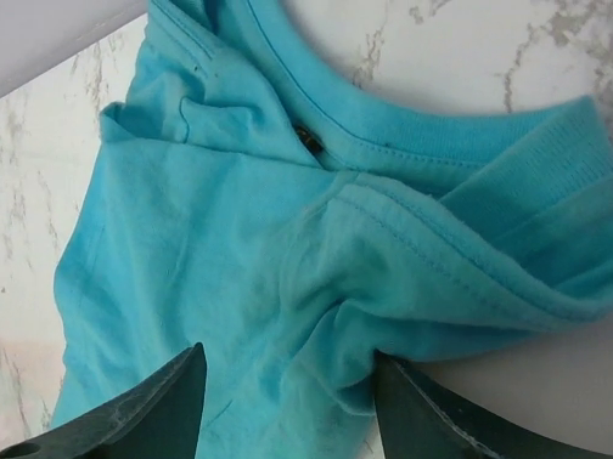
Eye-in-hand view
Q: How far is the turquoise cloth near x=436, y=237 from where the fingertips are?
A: 0.062 m
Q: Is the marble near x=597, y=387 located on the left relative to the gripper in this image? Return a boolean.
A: False
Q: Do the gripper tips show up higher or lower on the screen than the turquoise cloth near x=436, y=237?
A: Lower
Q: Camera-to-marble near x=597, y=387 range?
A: 0.112 m
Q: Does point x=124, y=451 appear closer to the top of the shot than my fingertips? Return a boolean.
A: False
